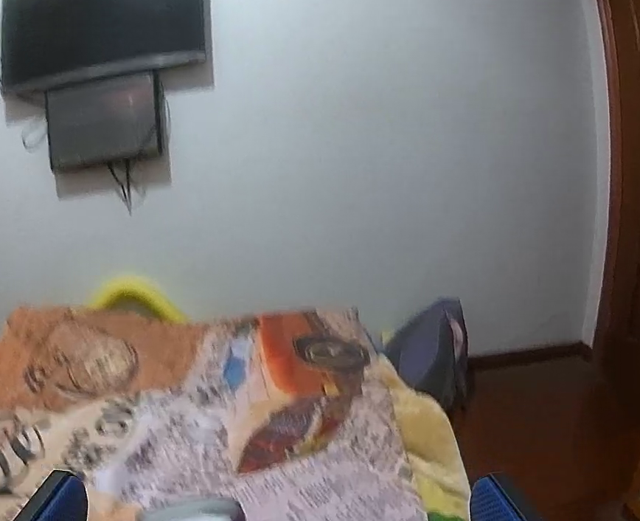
What's the depth to the spot at (383, 92)?
(A) 8.6 ft
(B) 5.2 ft
B

How far from the camera would you say the spot at (427, 195) is?
(A) 2.6 ft
(B) 5.6 ft
B

What depth does the camera see the spot at (23, 47) at?
(A) 4.0 ft
(B) 2.7 ft
(C) 5.8 ft
(D) 8.5 ft
A

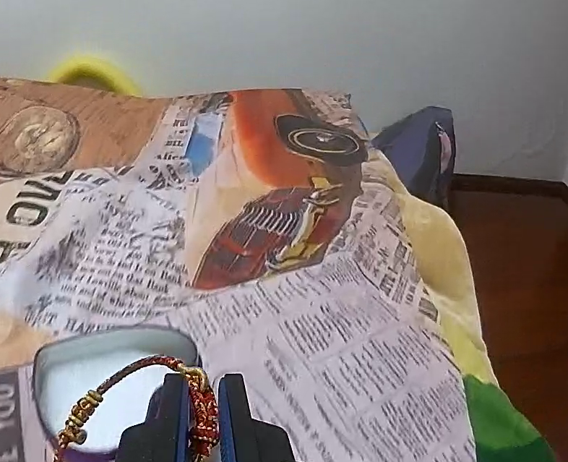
What's the depth to the spot at (385, 84)?
(A) 8.2 ft
(B) 4.9 ft
B

How far from the camera would you say the spot at (508, 104) is?
(A) 5.3 ft
(B) 25.3 ft
(C) 15.0 ft
(D) 8.9 ft
A

What depth does the camera see the spot at (160, 424) at?
(A) 0.9 ft
(B) 0.3 ft
(C) 0.5 ft
B

